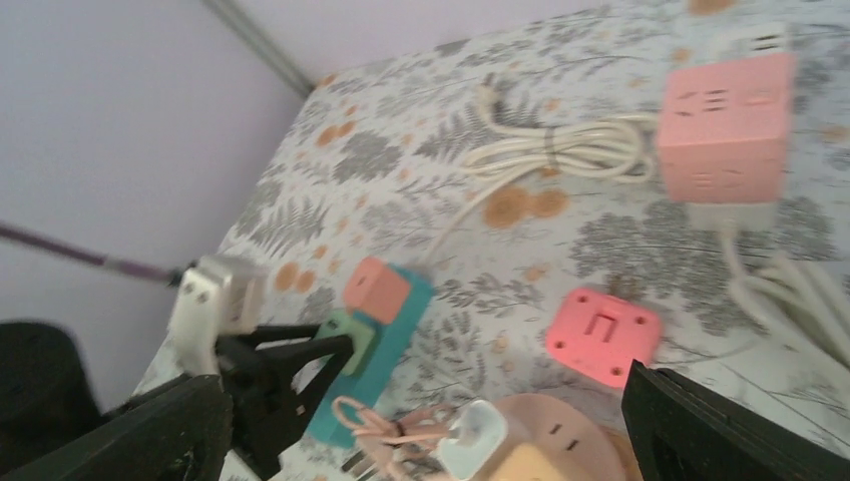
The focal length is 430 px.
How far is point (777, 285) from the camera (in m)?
0.238
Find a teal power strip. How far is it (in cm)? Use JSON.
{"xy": [361, 386], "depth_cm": 34.7}
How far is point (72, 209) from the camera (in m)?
0.570
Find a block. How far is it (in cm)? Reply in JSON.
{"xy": [376, 293], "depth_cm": 34.1}
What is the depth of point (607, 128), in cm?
33.4
